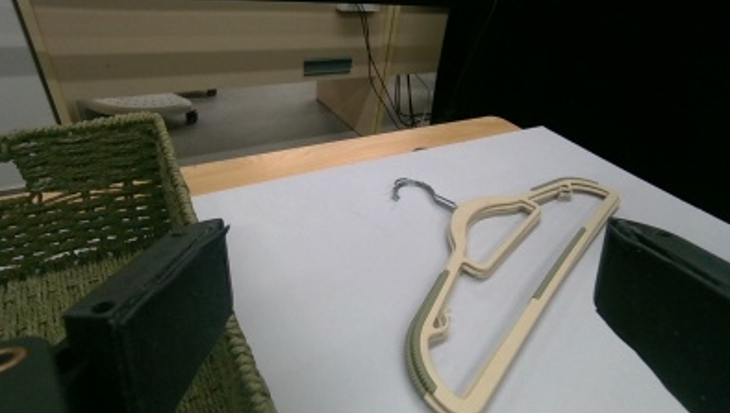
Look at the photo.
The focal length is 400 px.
[request] What distance separates the spot at x=569, y=226 from the camera? Measure in mm. A rough figure will do. Digits only.
[reply] 466
[request] How far is it from the spot at x=86, y=219 over to the wicker basket at x=69, y=184? Measure in mm. A rough figure will do. Digits only.
[reply] 33
[request] What's the distance from my viewpoint to the spot at x=30, y=28? Measure in mm. A rough figure will do. Digits only.
[reply] 1085
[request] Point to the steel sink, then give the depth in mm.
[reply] not in this picture
